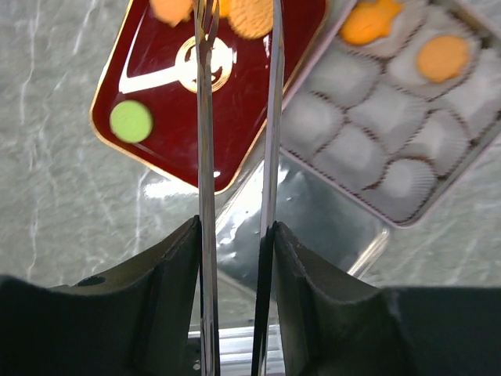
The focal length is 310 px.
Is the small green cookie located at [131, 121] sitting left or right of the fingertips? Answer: left
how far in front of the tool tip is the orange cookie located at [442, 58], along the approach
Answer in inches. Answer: 7.8 in
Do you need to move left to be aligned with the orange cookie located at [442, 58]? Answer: no
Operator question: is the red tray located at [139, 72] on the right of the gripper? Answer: no
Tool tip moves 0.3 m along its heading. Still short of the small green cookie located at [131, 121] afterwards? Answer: no
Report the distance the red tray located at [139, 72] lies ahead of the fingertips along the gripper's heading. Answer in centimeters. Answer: 21.5 cm
